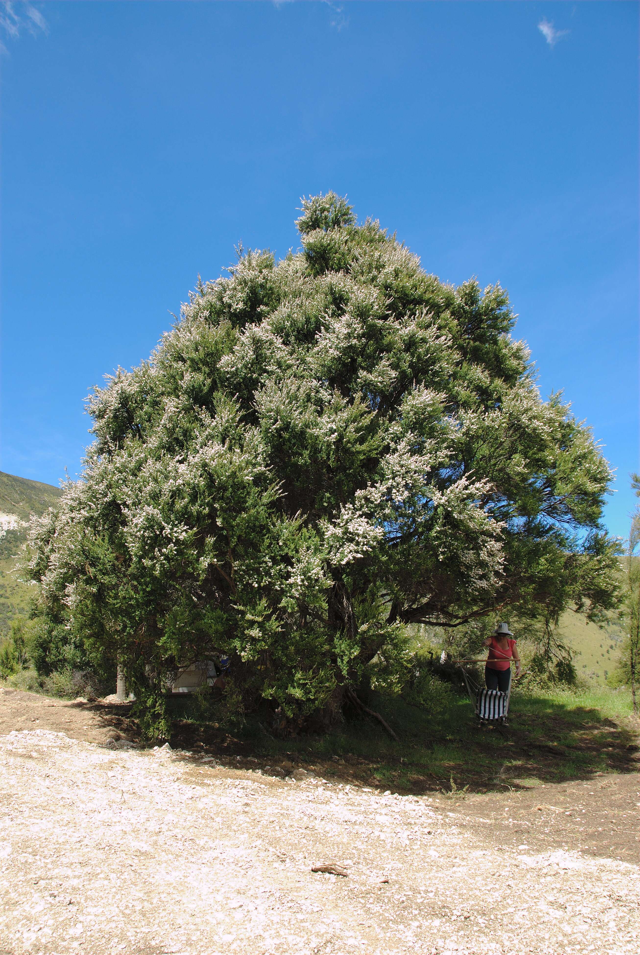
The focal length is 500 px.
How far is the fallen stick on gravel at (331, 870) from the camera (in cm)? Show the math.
Edges: (311, 867), (347, 872)
Real size ≈ 36.0 cm
Apparent size = √((347 − 311)² + (872 − 867)²) = 36 px
Depth = focal length × real size / apparent size = 500 × 36.0 / 36 = 500.0 cm
